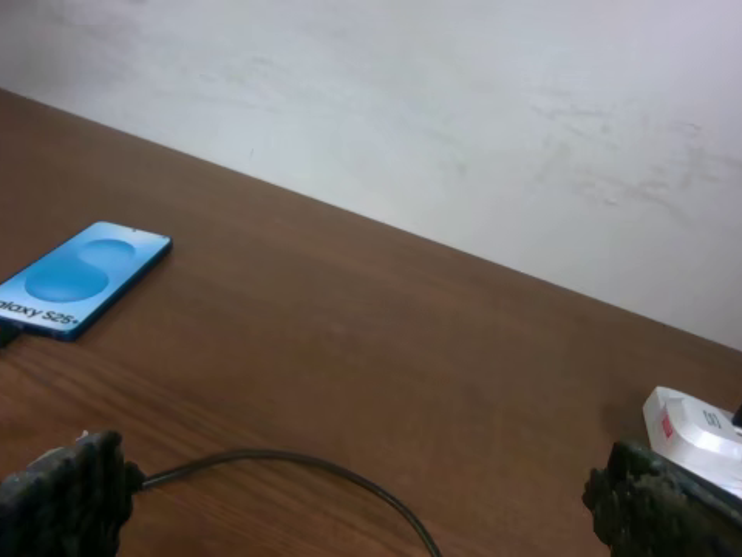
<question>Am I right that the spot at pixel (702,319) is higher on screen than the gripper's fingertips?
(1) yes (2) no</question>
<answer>1</answer>
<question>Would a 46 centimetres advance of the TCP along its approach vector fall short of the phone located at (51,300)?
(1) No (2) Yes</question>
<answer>1</answer>
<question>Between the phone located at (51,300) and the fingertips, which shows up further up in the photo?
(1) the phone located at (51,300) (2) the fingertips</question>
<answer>1</answer>
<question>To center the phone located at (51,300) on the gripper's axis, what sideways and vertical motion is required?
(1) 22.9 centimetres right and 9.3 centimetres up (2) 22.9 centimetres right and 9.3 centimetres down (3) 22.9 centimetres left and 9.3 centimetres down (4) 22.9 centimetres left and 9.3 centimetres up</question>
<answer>3</answer>
